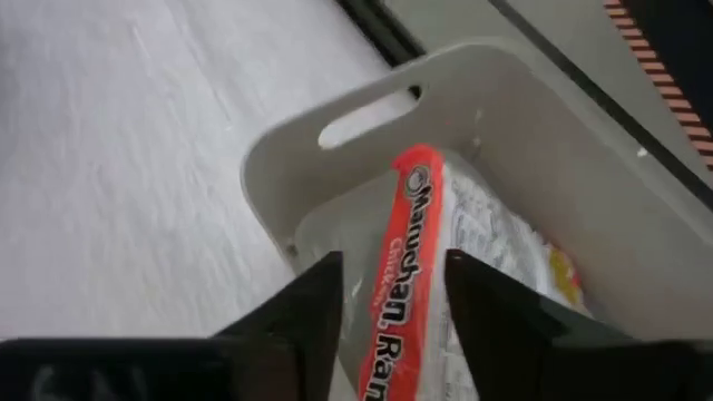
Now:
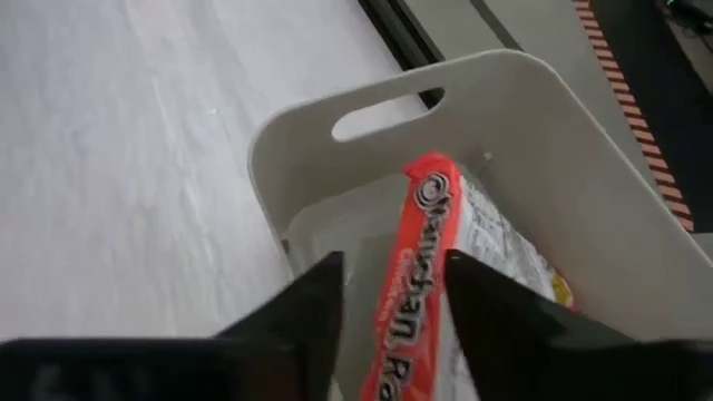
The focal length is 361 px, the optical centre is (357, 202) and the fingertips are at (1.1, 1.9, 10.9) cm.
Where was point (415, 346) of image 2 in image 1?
[405, 325]
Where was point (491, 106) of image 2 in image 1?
[472, 95]
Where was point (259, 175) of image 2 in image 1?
[252, 194]
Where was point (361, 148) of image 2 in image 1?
[351, 151]
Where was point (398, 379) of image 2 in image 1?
[391, 356]
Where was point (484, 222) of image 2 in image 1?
[470, 206]
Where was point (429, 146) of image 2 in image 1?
[418, 139]
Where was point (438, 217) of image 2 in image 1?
[422, 206]
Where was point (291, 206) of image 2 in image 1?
[293, 214]
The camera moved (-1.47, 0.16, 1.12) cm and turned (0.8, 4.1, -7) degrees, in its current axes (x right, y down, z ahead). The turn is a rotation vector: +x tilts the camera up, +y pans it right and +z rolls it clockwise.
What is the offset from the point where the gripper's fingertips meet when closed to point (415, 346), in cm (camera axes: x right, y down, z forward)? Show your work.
Same point in image 1: (405, 325)
Lens distortion: small
Without the rotation = (405, 325) rotated by (-0.8, -4.1, 7) degrees = (364, 333)
Parallax in x = 364 - 415 = -51 px
Pixels from centre = 364 - 357 = 7 px
Depth = (focal length * move right - pixels from centre * move ahead) / parallax = (361 * (-1.47) - 7 * 1.12) / (-51) = (-530.67 - 7.84) / (-51) = -538.51 / (-51) = 10.6 cm
Right of the camera = (x - centre x) * depth / focal length = (415 - 357) * 10.6 / 361 = 1.7 cm
Down from the camera = (y - centre y) * depth / focal length = (346 - 202) * 10.6 / 361 = 4.2 cm
From the fingertips = (right, down, depth) - fingertips = (1.7, 4.2, 10.6) - (1.1, 1.9, 10.9) = (0.6, 2.3, -0.3) cm
Between the fingers? no
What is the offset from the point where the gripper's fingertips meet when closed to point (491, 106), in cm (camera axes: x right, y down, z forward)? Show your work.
Same point in image 1: (472, 95)
Lens distortion: small
Without the rotation = (472, 95) rotated by (-0.8, -4.1, 7) degrees = (455, 115)
Parallax in x = 455 - 491 = -36 px
Pixels from centre = 455 - 357 = 98 px
Depth = (focal length * move right - pixels from centre * move ahead) / parallax = (361 * (-1.47) - 98 * 1.12) / (-36) = (-530.67 - 109.76) / (-36) = -640.43 / (-36) = 17.8 cm
Right of the camera = (x - centre x) * depth / focal length = (491 - 357) * 17.8 / 361 = 6.6 cm
Down from the camera = (y - centre y) * depth / focal length = (106 - 202) * 17.8 / 361 = -4.7 cm
From the fingertips = (right, down, depth) - fingertips = (6.6, -4.7, 17.8) - (1.1, 1.9, 10.9) = (5.5, -6.6, 6.9) cm
Between the fingers? no
